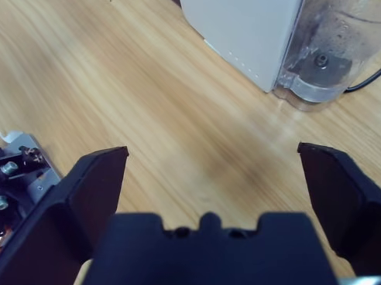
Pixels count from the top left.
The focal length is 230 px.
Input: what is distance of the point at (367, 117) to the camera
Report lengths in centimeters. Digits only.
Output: 26.8
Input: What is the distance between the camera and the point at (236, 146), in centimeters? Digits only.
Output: 28.4
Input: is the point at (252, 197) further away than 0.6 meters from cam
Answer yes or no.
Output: No
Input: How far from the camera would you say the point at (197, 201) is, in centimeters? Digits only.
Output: 27.1
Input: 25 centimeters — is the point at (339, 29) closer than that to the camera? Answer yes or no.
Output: Yes
